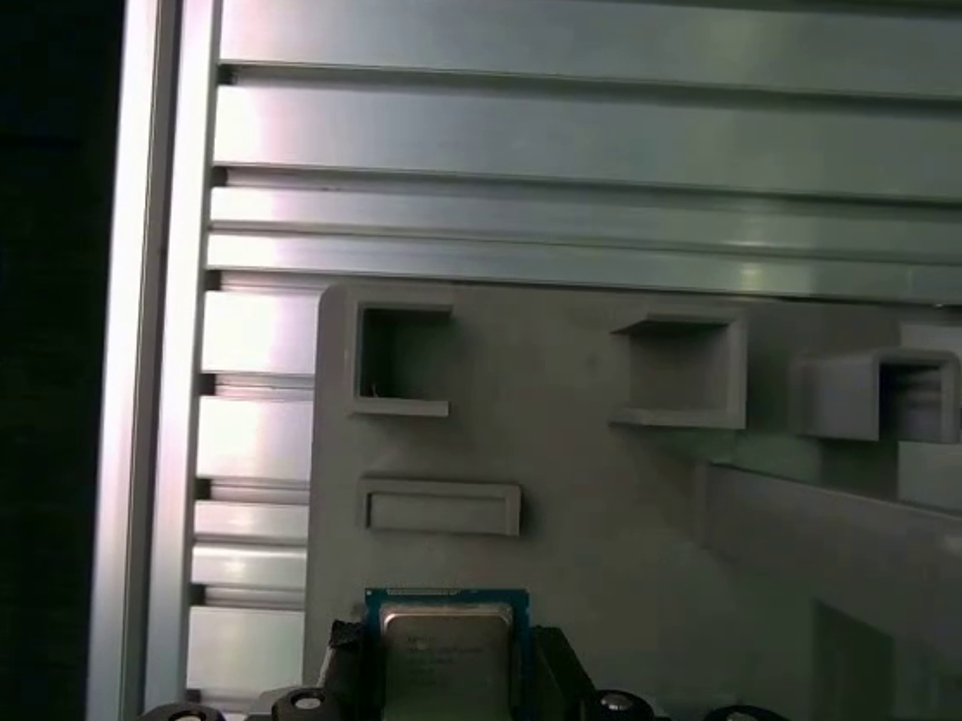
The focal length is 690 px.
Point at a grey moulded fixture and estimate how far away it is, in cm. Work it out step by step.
Position in the image: (864, 400)
Opposite edges: (874, 439), (877, 347)
Size in pixels = sqrt((877 - 874)**2 + (439 - 347)**2) = 92 px
Actual size ~ 2.9 cm
Distance from the camera = focal length * actual size / size in pixels = 690 * 2.9 / 92 = 21.8 cm
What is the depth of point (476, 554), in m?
0.251
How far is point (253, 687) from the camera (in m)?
0.257
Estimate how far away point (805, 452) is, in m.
0.253
